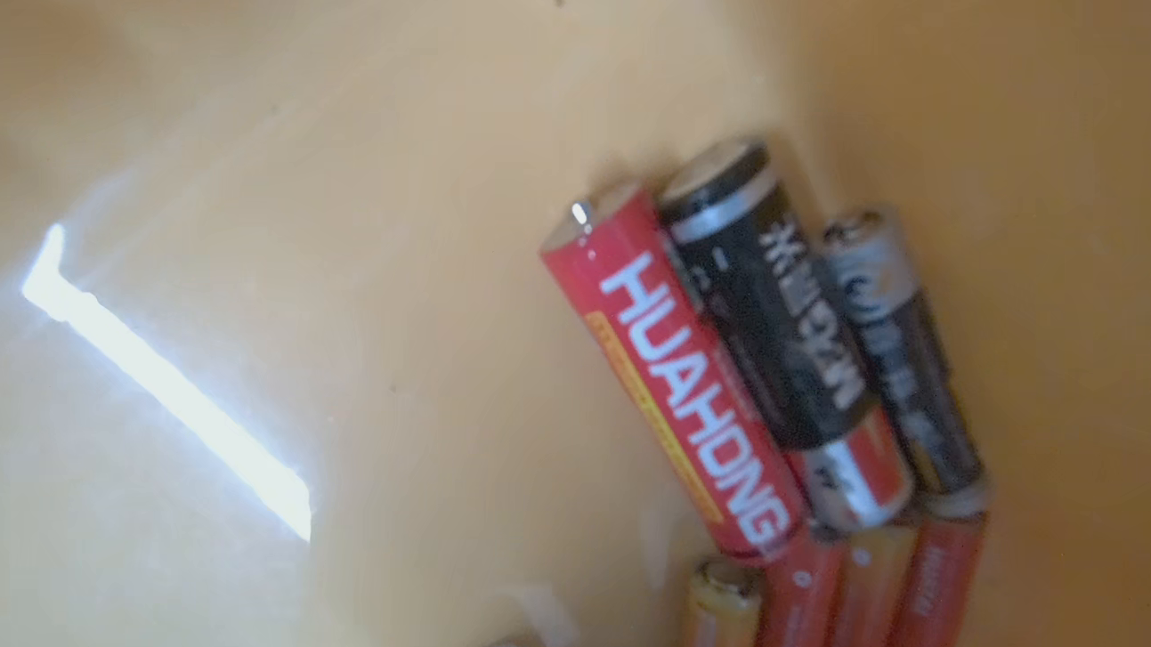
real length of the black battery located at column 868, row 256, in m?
0.043m.
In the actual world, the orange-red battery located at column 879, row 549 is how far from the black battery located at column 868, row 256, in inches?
1.5in.
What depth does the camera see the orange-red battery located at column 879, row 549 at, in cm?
8.2cm.
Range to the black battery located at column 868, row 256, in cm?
7.0cm.
